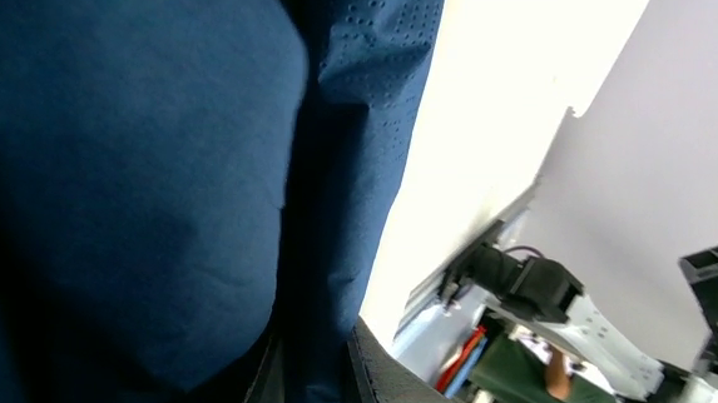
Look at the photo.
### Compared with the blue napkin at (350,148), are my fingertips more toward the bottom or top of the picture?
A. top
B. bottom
B. bottom

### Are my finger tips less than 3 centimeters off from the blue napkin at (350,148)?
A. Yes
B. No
B. No

